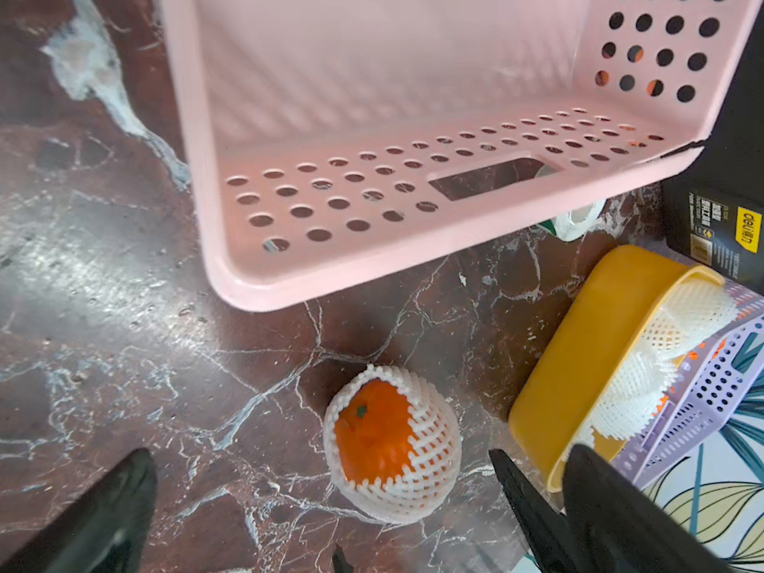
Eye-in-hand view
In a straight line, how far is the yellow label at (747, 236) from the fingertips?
That's about 41.7 centimetres.
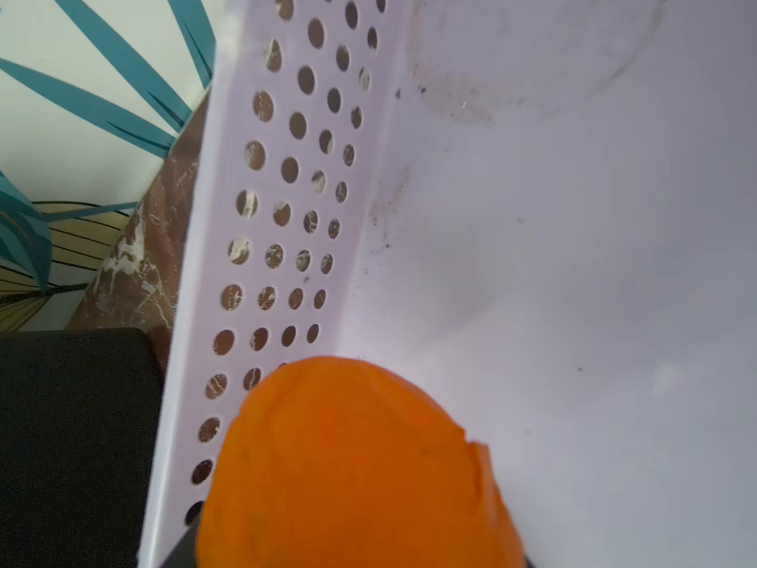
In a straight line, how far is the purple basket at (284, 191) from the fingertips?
That's about 9.0 centimetres.
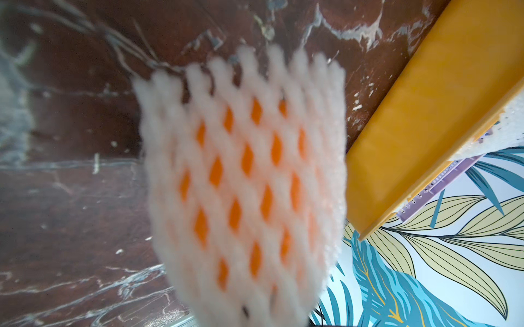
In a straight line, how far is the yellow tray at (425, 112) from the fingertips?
That's about 15.2 centimetres.
